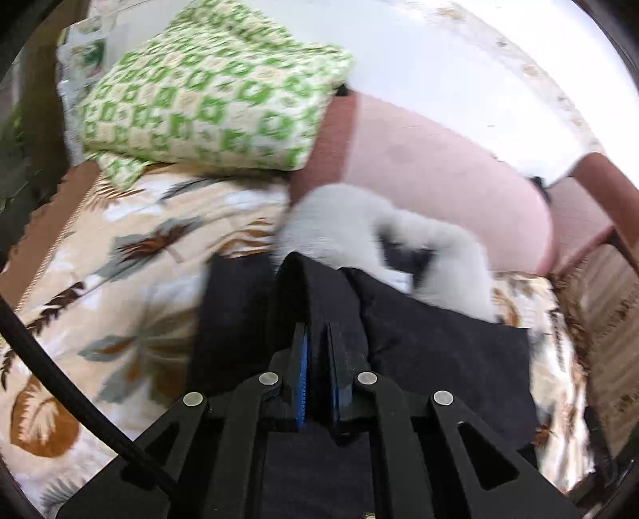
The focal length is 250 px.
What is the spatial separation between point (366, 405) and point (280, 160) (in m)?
0.32

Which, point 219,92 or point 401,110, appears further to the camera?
point 401,110

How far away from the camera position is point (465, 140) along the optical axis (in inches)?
20.26

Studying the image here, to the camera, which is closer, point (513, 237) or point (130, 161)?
point (130, 161)

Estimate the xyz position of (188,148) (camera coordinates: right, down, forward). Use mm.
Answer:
(-199, -181, 308)

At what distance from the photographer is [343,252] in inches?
11.05

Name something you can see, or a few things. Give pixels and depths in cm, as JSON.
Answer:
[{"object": "green patterned pillow", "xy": [208, 92], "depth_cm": 25.1}, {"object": "leaf-patterned blanket", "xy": [119, 279], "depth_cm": 24.7}, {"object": "large black garment", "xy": [439, 359], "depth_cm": 18.3}]

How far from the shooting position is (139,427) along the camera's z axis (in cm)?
15.2

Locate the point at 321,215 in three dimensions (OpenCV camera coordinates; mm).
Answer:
(4, -64, 304)

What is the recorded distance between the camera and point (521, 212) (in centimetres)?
44.4

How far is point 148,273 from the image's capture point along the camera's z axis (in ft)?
0.88

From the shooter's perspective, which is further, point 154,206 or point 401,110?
point 401,110

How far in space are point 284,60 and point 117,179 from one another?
0.36 metres

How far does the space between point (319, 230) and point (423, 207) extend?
0.24m

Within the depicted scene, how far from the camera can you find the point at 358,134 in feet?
1.29

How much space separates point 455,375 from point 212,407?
0.20m

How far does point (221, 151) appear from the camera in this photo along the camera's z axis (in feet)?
1.01

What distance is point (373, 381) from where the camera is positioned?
0.07 meters
